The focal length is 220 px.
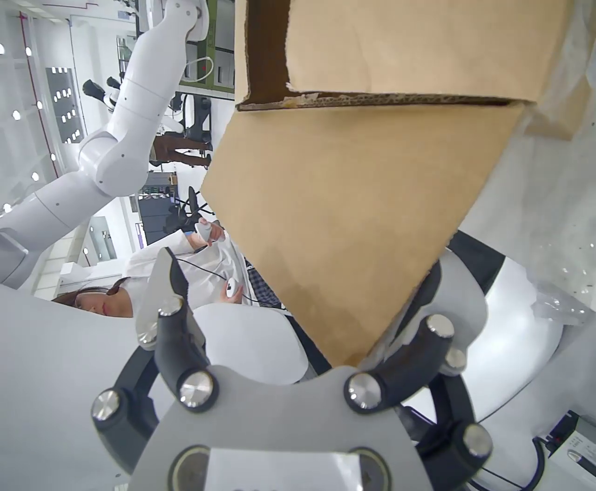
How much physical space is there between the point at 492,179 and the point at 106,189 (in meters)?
0.580

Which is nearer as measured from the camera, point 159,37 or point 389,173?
point 389,173

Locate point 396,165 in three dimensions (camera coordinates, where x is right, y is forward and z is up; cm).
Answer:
(5.2, 10.5, 3.3)

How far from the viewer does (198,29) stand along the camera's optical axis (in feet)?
1.225

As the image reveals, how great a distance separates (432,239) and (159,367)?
106 mm

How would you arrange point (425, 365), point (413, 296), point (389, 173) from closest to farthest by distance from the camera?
1. point (425, 365)
2. point (413, 296)
3. point (389, 173)

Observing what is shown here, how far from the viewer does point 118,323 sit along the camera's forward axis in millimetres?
315

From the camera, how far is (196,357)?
0.225ft

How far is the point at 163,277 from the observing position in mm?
95

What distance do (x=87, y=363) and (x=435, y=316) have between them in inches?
13.86

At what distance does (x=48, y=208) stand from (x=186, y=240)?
0.626 m

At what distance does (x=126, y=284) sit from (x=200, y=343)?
3.156 ft

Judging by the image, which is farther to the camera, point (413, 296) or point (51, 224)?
point (51, 224)

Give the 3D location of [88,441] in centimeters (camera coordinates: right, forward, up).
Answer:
(-20.7, 20.1, -21.9)

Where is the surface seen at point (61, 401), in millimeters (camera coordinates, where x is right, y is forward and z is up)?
(-235, 204, -176)

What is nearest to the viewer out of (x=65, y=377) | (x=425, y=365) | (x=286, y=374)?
(x=425, y=365)

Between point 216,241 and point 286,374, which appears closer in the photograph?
point 286,374

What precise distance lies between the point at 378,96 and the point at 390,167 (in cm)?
4.1

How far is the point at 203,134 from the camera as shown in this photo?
298.7cm

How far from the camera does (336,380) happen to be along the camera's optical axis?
0.060 meters

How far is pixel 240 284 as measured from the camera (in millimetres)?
878

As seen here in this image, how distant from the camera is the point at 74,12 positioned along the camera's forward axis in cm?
373.8

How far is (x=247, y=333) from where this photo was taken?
350 millimetres
